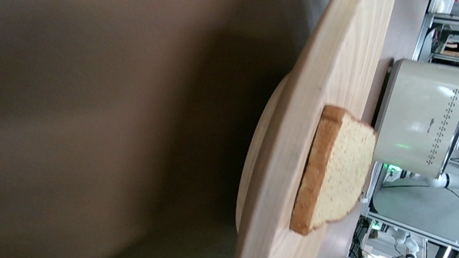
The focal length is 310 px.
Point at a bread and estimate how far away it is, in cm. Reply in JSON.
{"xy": [335, 170], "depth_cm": 18.8}
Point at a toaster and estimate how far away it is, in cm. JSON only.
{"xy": [423, 118], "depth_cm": 66.7}
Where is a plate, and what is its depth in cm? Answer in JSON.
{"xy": [340, 85], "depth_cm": 23.6}
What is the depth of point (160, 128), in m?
0.128
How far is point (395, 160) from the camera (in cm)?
73.7
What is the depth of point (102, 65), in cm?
9.8
